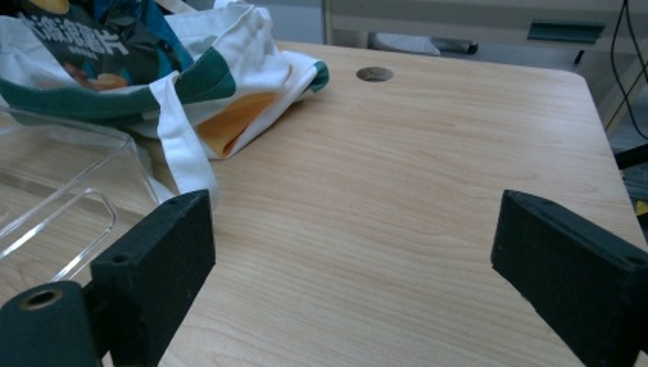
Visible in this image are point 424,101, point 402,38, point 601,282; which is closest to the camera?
point 601,282

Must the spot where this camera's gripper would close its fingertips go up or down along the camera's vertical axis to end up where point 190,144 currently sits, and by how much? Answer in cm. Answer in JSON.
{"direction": "up", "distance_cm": 3.1}

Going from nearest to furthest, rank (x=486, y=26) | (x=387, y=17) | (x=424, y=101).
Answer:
1. (x=424, y=101)
2. (x=486, y=26)
3. (x=387, y=17)

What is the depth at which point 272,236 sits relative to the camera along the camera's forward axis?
243mm

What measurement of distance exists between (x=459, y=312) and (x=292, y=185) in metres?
0.157

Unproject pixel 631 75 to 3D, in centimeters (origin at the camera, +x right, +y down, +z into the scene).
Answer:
(108.5, -37.7, 116.2)

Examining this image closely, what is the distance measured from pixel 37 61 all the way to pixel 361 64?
0.382 meters

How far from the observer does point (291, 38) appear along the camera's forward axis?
154.2 cm

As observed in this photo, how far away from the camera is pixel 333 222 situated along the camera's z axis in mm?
251

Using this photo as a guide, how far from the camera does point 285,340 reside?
0.186 metres

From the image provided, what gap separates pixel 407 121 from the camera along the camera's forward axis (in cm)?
35.1

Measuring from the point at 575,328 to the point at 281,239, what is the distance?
0.189 m

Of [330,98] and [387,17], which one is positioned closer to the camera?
[330,98]

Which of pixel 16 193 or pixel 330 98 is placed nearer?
pixel 16 193

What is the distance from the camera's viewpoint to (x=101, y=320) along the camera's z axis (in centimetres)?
6.0

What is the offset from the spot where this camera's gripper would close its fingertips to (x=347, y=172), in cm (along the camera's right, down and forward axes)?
(1.3, -1.6, 18.2)

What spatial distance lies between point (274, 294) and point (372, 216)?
93mm

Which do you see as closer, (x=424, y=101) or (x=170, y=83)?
(x=170, y=83)

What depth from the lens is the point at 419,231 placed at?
24.1 centimetres

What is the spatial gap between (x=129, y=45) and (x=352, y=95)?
0.766 feet

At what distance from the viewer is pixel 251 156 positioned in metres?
0.316

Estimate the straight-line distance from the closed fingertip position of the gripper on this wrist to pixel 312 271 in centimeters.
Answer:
12.0

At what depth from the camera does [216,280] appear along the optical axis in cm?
21.6

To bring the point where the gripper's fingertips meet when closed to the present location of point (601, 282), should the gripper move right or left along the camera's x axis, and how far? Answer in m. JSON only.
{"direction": "right", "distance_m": 0.045}

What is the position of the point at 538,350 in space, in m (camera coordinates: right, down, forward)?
(0.115, 0.090, 0.177)

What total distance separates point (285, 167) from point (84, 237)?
165 mm

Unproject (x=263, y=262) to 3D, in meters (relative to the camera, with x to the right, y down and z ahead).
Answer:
(-0.041, 0.054, 0.226)
